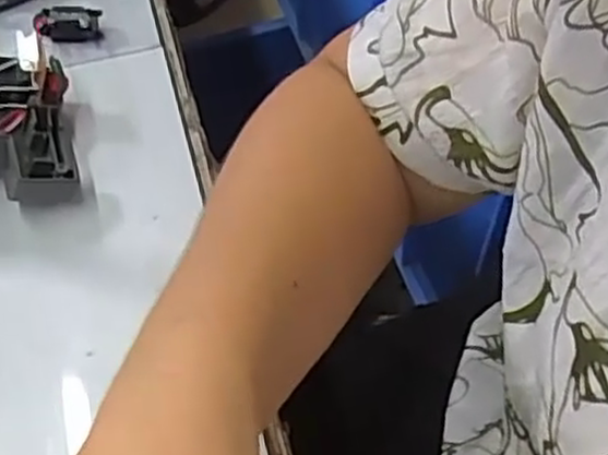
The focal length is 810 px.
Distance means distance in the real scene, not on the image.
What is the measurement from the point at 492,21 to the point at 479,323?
0.778 ft

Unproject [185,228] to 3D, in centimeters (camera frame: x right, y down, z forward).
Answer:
(-5.4, 0.1, 36.9)

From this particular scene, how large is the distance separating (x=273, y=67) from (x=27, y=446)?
0.778 m

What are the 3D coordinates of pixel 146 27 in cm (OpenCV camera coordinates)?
(-8.6, -10.9, 44.4)

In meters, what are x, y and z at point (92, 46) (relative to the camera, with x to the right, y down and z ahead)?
(-0.113, -0.097, 0.433)

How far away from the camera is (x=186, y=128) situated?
41.0 centimetres

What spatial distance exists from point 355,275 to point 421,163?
0.170ft

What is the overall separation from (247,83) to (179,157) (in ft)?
1.956

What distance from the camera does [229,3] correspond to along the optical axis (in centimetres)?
170.9

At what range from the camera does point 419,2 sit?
292 mm

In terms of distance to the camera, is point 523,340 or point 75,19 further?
point 75,19

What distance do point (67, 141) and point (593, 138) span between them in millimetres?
243

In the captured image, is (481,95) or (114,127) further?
(114,127)

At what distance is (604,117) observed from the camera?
241 millimetres

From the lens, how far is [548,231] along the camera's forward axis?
10.44 inches

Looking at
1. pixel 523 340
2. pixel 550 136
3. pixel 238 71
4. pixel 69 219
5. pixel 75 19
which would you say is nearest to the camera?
pixel 550 136

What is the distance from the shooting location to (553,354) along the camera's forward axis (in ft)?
0.811

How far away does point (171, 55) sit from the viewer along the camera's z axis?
43.8 centimetres

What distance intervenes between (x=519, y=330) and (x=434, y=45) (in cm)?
10.5

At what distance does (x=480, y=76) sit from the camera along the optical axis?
270 millimetres

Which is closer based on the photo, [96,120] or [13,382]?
[13,382]

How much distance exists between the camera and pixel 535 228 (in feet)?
0.879

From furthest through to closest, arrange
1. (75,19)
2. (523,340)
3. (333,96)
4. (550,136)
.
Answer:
(75,19), (333,96), (523,340), (550,136)
